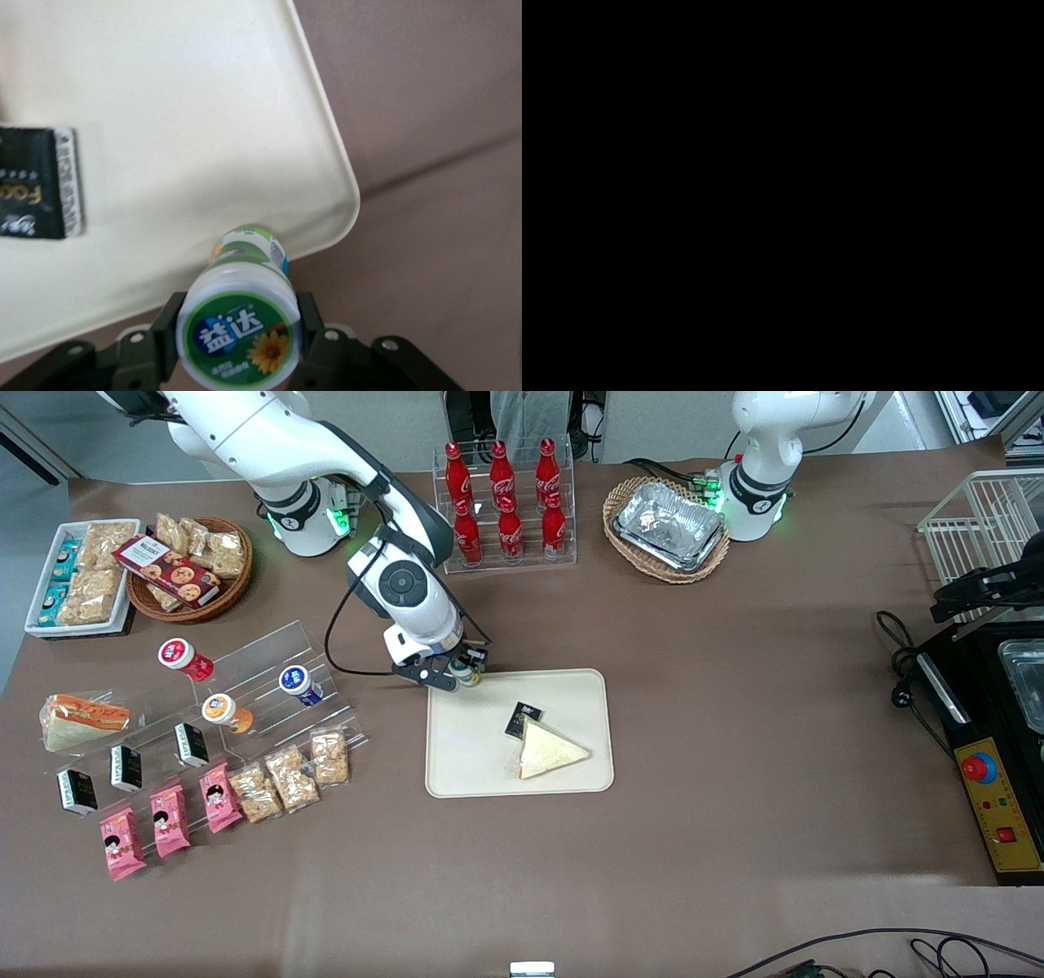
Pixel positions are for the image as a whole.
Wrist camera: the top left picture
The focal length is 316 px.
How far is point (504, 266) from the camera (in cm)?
22.8
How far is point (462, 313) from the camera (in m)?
0.238
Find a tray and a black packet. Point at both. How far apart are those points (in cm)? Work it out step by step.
Tray: pixel (245, 122), depth ~ 20.8 cm
Black packet: pixel (32, 182), depth ~ 19.4 cm
Gap across the image ~ 13.7 cm
Depth gap = 20.8 - 19.4 = 1.4 cm
Total distance = sqrt(gap across the image**2 + depth gap**2) = sqrt(13.7**2 + 1.4**2) = 13.8 cm
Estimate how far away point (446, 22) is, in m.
0.191
